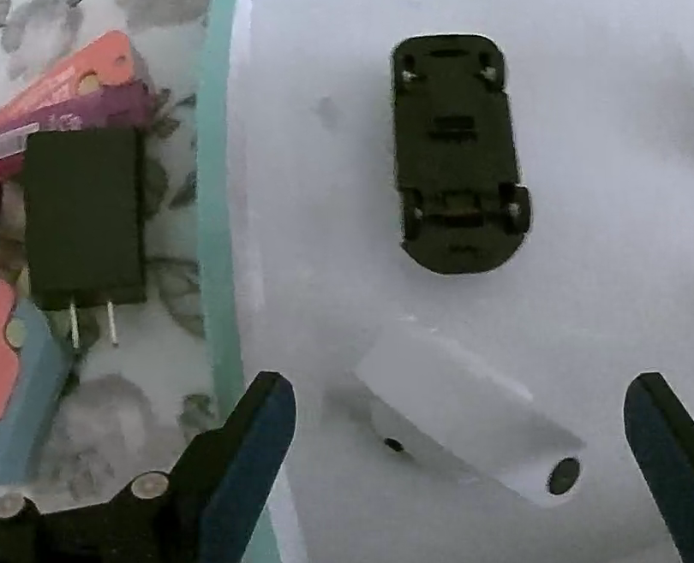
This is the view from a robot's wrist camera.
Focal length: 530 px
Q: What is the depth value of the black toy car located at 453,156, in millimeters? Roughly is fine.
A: 140 mm
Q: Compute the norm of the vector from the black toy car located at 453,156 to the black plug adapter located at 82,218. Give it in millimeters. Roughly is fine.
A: 113 mm
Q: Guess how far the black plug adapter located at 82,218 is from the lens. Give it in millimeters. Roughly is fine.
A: 147 mm
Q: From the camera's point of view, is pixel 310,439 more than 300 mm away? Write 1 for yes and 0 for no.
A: 0
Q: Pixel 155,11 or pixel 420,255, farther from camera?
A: pixel 155,11
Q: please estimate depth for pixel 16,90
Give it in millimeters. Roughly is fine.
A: 201 mm
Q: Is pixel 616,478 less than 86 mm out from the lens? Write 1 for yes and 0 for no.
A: 0
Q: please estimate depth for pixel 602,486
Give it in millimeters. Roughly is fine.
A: 140 mm
